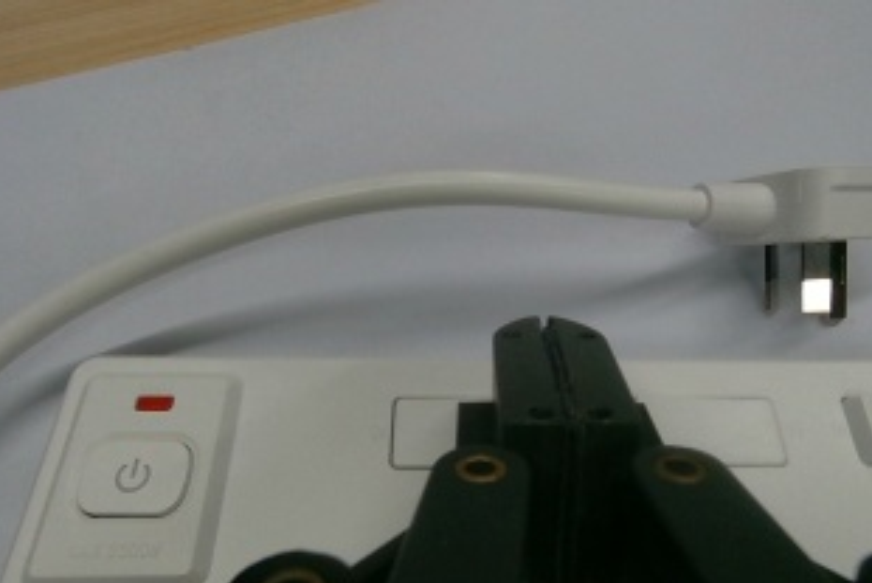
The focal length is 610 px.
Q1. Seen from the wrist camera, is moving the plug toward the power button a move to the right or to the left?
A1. left

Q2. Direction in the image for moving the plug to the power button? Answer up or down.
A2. down

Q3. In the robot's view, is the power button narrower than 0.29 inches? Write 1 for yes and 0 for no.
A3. 0

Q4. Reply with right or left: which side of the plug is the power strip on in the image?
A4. left

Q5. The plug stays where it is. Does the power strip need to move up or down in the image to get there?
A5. up

